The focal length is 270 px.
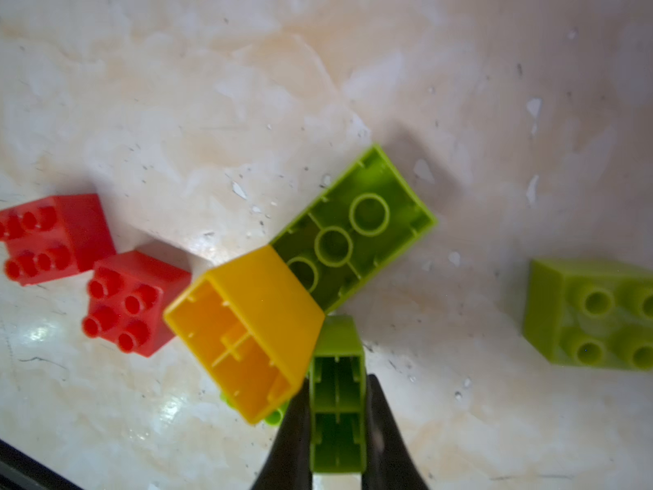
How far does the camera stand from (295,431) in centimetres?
6.7

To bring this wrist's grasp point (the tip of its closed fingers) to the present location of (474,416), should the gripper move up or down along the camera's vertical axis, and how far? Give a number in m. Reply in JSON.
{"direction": "down", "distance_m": 0.024}

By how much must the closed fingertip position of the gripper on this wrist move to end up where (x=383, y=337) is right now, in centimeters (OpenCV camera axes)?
(2.2, -0.9, 2.6)

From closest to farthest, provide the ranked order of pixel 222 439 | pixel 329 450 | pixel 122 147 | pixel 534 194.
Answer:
pixel 329 450
pixel 534 194
pixel 122 147
pixel 222 439

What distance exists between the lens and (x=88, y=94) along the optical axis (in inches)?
4.82

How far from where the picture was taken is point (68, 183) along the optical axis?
0.434 feet

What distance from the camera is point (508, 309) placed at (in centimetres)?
11.2

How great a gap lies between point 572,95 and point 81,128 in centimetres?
20.2

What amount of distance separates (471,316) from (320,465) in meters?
0.08

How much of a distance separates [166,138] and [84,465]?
18.1cm

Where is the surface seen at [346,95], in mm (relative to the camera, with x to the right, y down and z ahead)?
(8, -55, 106)

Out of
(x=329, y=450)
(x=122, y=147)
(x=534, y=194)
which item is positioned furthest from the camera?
(x=122, y=147)

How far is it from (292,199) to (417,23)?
0.08 metres

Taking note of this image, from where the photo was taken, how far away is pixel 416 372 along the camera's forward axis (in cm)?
12.3

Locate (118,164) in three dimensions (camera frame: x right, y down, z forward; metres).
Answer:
(-0.094, -0.034, 0.127)

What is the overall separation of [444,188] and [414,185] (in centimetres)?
1.2

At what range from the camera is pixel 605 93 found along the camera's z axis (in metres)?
0.09

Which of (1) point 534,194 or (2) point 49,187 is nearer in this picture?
(1) point 534,194

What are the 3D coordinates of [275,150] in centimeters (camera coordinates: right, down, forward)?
(-2.1, -3.7, 11.4)

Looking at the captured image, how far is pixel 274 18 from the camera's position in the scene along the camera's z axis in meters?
0.10

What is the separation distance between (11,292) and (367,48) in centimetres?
21.0

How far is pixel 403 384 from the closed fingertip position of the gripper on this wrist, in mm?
44

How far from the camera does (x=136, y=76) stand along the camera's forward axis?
11.8 cm

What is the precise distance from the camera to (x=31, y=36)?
0.399 feet

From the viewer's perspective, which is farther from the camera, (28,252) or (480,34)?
(28,252)

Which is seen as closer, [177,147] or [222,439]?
[177,147]

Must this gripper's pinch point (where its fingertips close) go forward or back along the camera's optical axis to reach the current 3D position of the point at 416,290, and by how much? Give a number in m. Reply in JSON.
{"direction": "forward", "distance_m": 0.019}
